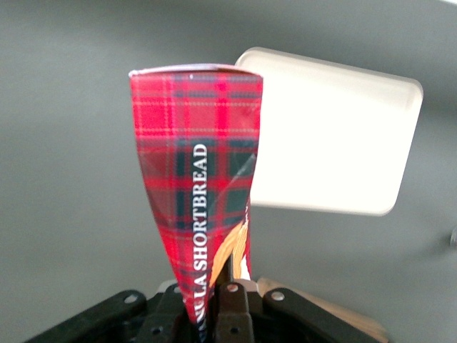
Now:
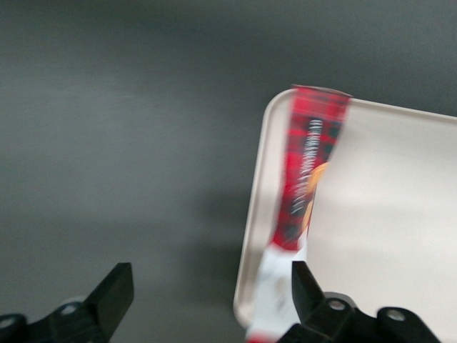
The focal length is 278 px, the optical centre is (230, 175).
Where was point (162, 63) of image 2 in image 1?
[171, 32]
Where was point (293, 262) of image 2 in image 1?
on the gripper
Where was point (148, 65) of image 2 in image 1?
[162, 33]
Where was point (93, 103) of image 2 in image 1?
[128, 57]
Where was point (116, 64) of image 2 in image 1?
[141, 32]
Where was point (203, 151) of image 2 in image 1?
hidden
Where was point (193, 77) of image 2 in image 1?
[190, 41]
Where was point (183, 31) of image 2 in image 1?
[184, 11]
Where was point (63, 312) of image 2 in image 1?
on the gripper
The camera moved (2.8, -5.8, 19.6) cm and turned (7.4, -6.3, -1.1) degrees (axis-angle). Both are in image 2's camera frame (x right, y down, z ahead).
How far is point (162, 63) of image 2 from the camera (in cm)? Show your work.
Match in image 1: (171, 32)
Lens distortion: small
Corrected for the turn = (171, 32) rotated by (-7.4, 6.3, 1.1) degrees = (207, 76)
Parallax in x = 207 − 162 = 45 px
Pixels from centre = 207 − 230 = -23 px
Depth = (focal length × move right − pixels from centre × move ahead) ÷ parallax = (278 × 2.8 − (-23) × 19.6) ÷ 45 = (778.4 − (-450.8)) ÷ 45 = 1229.2 ÷ 45 = 27.3 cm
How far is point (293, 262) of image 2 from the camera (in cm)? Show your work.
Match in image 1: it moves with the camera, so can't triangulate
Estimated depth ≈ 14.4 cm
